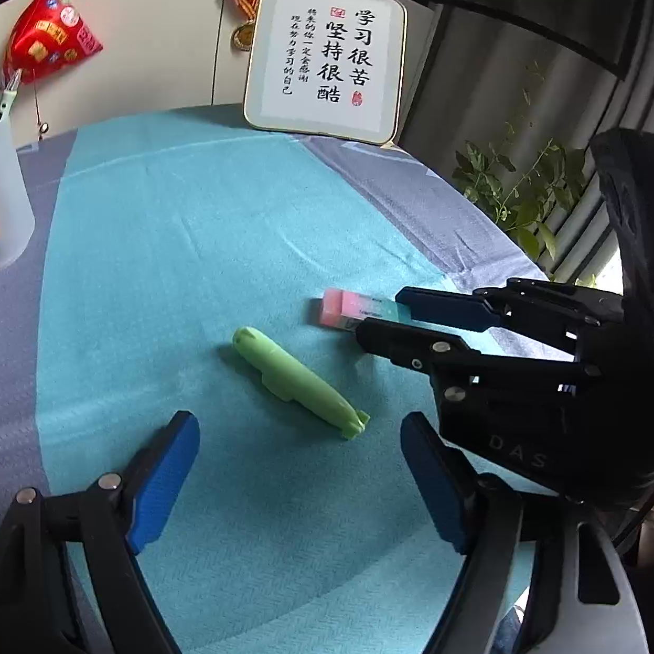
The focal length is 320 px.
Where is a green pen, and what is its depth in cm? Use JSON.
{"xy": [299, 386], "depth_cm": 12.8}
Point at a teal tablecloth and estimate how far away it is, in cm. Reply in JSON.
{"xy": [199, 226], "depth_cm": 19.4}
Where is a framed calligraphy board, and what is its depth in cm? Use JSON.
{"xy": [328, 63], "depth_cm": 28.6}
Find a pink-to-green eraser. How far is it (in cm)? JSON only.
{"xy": [356, 312], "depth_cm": 15.9}
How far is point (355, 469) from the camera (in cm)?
12.1
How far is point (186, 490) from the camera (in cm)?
10.3
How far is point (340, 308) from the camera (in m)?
0.16
